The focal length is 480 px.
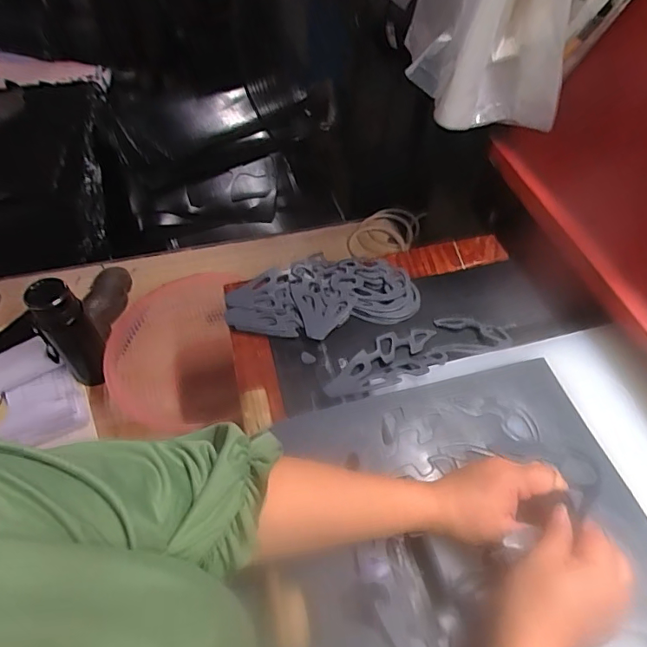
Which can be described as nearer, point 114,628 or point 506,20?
point 114,628

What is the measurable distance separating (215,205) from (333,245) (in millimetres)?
466

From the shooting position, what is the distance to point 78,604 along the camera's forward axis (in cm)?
23.2

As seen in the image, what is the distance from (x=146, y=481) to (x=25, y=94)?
1.933m

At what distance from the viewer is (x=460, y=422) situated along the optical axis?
0.526 metres

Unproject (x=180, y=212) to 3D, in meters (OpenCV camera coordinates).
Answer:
(-0.400, -0.310, 1.358)

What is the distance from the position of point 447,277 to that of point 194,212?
0.895 m

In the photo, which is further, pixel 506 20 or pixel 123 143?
pixel 123 143

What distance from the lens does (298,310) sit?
2.163 ft

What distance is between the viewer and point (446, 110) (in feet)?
1.759

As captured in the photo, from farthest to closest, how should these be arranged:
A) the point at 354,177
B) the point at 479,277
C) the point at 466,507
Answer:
the point at 354,177 > the point at 479,277 > the point at 466,507

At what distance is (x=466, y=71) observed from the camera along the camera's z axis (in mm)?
509

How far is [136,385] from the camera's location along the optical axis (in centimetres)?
88.8

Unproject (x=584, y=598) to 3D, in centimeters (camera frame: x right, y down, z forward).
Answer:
(18.0, 19.0, 33.4)

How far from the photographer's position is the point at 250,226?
1382 millimetres

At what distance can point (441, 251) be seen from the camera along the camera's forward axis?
0.747 m

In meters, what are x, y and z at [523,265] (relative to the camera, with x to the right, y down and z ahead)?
(0.333, -0.096, 0.806)

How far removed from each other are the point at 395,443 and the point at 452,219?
2.675 ft

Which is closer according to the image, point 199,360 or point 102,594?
point 102,594

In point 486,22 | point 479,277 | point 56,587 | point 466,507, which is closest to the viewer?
point 56,587

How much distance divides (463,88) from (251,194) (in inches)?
40.71

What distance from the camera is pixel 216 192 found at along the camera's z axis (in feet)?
4.729

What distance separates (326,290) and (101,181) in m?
1.153
